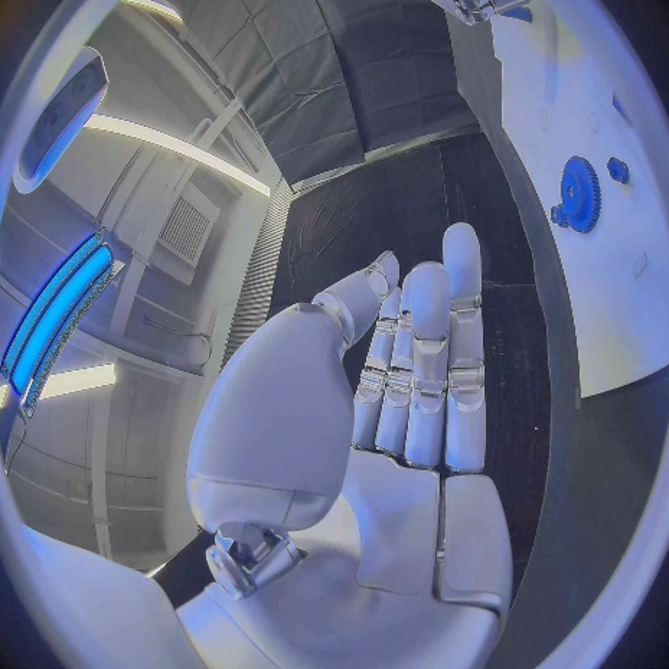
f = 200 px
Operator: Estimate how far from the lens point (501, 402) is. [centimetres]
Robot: 51.4
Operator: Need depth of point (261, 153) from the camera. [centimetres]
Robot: 194.9
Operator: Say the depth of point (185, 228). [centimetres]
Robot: 150.5
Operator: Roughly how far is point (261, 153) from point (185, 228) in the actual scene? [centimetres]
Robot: 118.7
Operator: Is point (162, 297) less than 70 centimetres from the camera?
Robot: no
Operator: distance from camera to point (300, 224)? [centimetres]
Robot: 123.6
